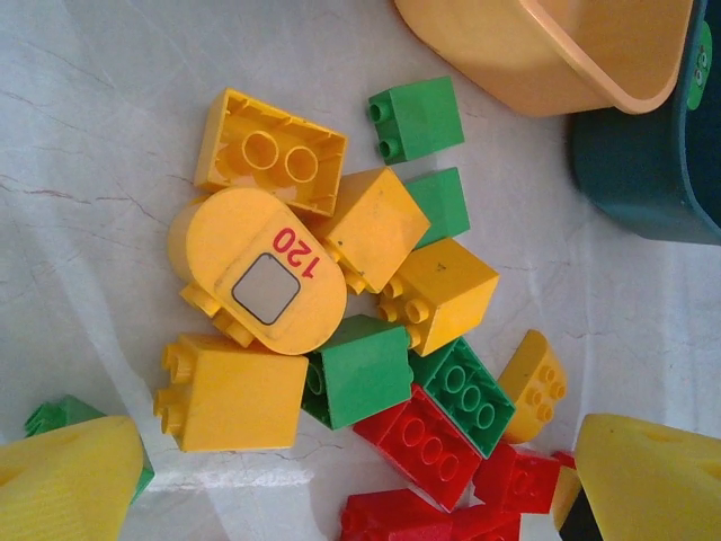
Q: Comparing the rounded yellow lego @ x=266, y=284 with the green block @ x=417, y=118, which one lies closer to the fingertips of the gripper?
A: The rounded yellow lego.
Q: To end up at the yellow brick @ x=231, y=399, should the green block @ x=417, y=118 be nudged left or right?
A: Left.
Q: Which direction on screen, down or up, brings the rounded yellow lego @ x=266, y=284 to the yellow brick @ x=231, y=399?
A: Down.
